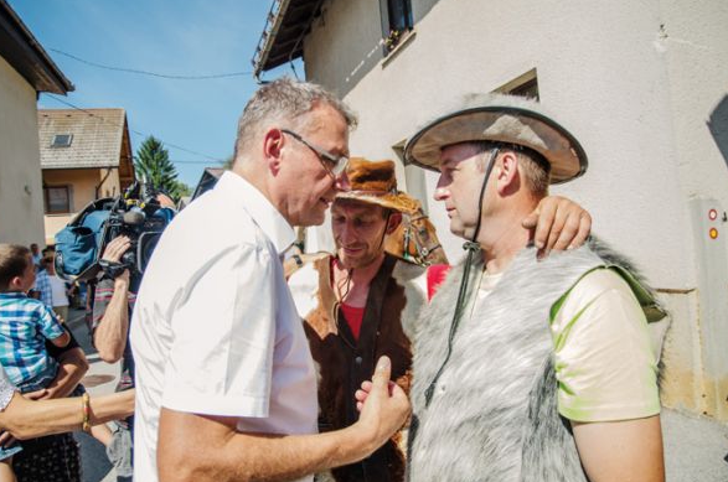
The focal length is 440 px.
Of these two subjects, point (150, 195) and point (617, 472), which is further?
point (150, 195)

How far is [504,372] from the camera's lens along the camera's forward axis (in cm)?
124

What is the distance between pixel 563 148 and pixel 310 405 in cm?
116

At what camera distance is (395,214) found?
248cm

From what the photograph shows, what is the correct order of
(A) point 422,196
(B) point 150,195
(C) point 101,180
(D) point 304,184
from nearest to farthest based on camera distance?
(D) point 304,184 → (B) point 150,195 → (A) point 422,196 → (C) point 101,180

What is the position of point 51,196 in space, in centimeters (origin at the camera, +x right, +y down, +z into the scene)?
(-1544, -221, 2193)

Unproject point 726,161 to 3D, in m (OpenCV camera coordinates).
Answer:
(2.93, -0.64, 3.60)

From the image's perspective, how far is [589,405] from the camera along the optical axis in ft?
3.37

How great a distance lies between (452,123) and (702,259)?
302cm

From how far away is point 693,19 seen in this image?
11.7ft

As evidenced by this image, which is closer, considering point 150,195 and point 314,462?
point 314,462

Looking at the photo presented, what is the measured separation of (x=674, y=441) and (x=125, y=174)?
108ft

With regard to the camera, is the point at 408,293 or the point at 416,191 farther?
the point at 416,191

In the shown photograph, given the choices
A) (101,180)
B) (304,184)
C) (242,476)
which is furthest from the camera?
(101,180)

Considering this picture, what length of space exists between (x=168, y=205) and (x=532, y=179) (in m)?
2.70

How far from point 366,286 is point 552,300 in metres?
1.14

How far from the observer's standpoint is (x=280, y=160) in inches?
54.2

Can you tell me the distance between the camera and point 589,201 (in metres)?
4.13

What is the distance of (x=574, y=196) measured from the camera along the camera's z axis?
169 inches

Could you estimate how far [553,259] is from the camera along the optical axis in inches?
49.1

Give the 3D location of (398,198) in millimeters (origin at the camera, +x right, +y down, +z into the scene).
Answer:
(184, -224, 2362)

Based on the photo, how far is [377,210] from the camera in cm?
235

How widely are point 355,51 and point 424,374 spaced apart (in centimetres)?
889
